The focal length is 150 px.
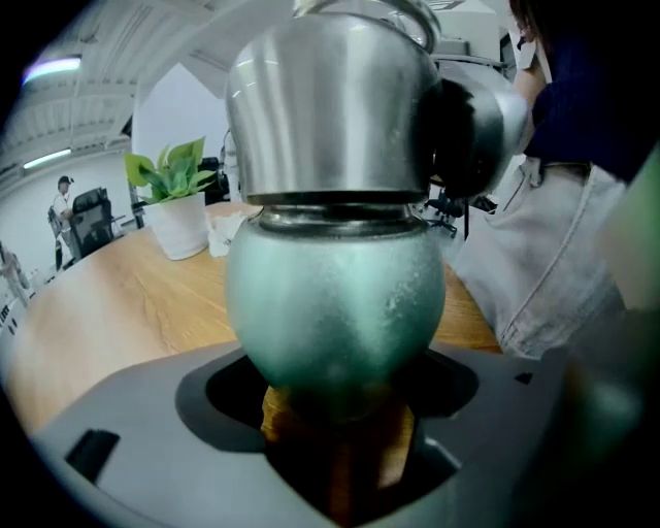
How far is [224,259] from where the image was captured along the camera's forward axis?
204mm

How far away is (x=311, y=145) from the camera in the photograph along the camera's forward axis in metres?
0.033

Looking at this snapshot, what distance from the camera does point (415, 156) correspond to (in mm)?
36
